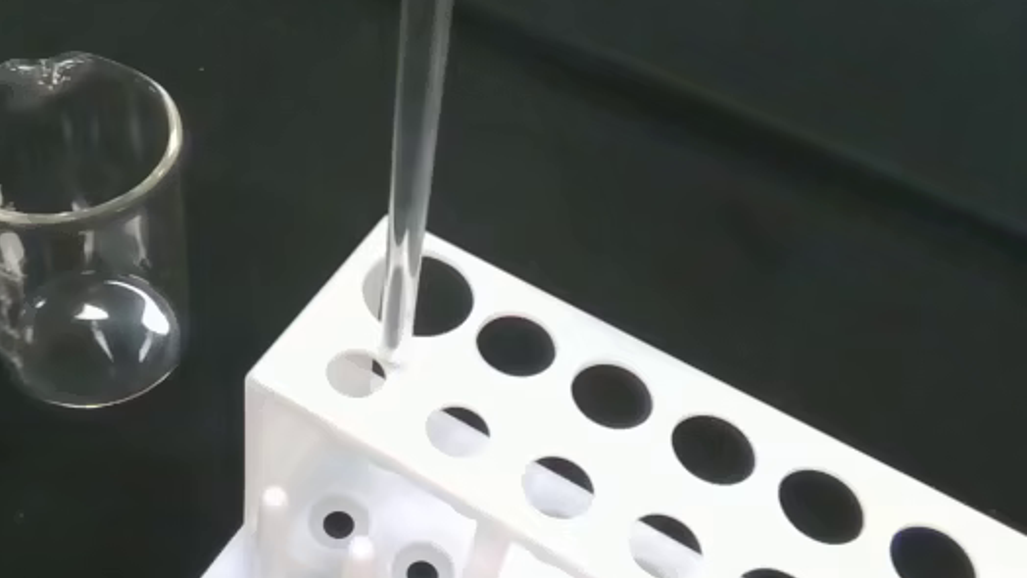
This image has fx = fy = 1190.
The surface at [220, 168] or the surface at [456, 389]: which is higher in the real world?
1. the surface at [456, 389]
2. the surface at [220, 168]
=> 1.
